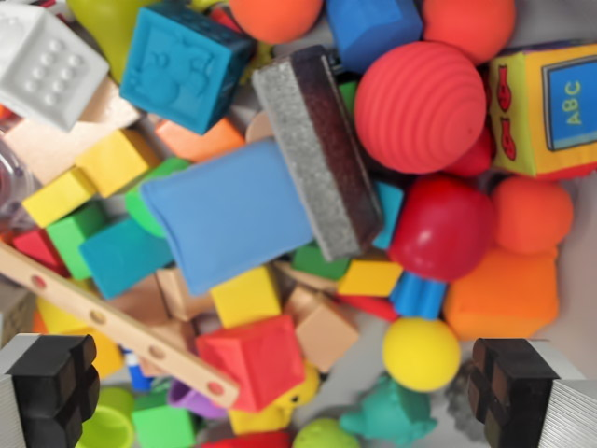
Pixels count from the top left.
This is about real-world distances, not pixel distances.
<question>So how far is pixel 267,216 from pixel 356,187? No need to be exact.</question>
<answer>Around 6 cm.</answer>
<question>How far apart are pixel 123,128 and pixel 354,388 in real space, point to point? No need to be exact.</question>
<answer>Roughly 29 cm in a straight line.</answer>
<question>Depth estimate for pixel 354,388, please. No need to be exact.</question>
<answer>43 cm.</answer>
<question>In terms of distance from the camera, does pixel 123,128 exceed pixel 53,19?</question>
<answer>yes</answer>
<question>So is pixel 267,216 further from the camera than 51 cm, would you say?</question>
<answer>no</answer>
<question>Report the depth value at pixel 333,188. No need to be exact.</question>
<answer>It's 29 cm away.</answer>
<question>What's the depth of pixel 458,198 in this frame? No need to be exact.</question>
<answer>Depth: 32 cm.</answer>
